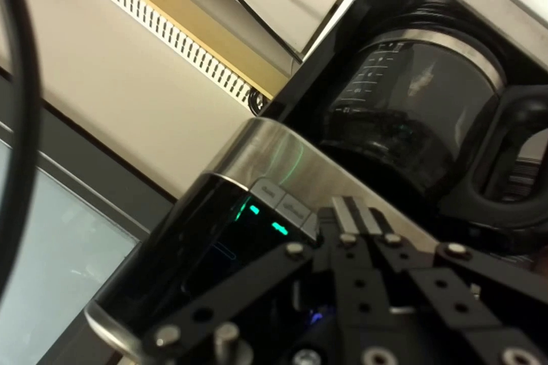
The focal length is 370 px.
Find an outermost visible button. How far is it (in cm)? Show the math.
Pixel: (266, 190)
Opposite edges: (255, 183), (280, 200)
Size in pixels = √((280 − 255)² + (200 − 183)²) = 30 px
Physical size ≈ 1.6 cm
Distance = focal length × physical size / size in pixels = 370 × 1.6 / 30 = 19.7 cm
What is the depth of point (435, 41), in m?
0.285
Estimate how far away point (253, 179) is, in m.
0.194
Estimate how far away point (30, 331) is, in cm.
55.2
